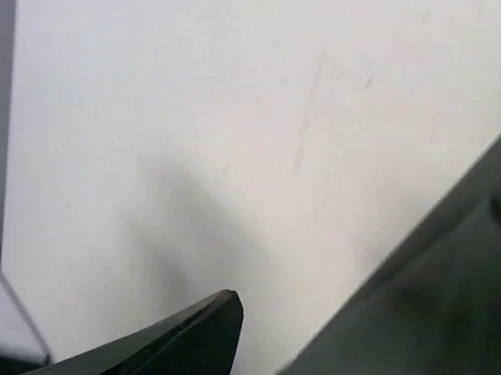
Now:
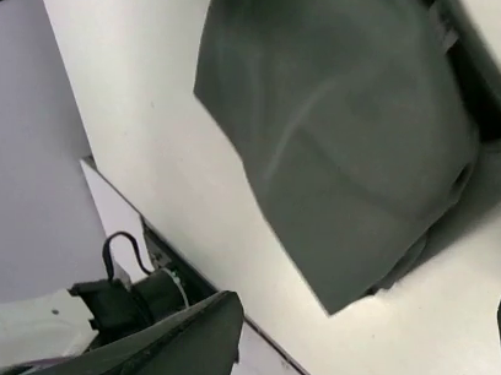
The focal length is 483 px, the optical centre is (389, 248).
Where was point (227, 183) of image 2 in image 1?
out of view
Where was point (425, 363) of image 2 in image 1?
out of view
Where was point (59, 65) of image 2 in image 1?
out of view
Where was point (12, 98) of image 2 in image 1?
out of view
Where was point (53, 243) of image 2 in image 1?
out of view
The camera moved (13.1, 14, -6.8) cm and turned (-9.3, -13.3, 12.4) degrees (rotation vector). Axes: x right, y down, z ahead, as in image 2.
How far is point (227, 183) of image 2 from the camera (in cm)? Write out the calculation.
In image 1: out of view, so can't triangulate
Estimated depth ≈ 44.9 cm
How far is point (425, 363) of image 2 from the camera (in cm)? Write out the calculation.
In image 1: out of view, so can't triangulate
Estimated depth ≈ 35.2 cm
